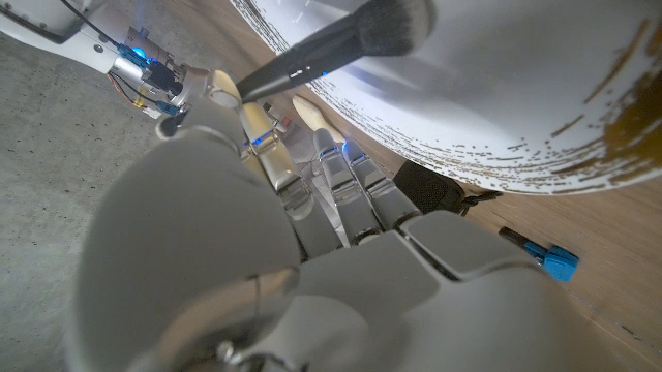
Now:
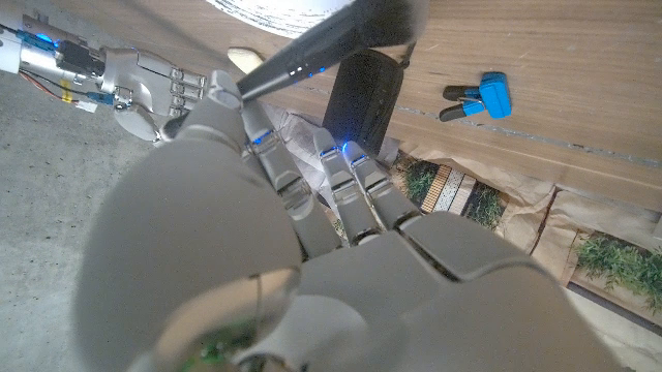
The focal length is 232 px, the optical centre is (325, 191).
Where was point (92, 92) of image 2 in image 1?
[161, 101]
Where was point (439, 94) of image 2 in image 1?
[492, 225]
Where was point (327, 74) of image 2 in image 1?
[382, 155]
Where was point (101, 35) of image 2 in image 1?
[180, 29]
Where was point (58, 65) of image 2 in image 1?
[143, 79]
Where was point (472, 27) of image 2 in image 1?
[564, 221]
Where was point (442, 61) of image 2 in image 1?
[513, 216]
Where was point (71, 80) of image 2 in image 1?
[148, 88]
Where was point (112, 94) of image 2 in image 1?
[177, 107]
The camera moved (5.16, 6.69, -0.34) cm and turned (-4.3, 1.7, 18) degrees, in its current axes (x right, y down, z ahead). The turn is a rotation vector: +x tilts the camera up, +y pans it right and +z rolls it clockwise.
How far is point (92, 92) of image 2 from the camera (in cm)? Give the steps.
Match in image 1: (161, 101)
Lens distortion: small, but non-square pixels can throw off triangulation
Depth ≈ 33.6 cm
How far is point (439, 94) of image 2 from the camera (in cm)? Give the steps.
Match in image 1: (492, 225)
Lens distortion: small, but non-square pixels can throw off triangulation
Depth ≈ 29.3 cm
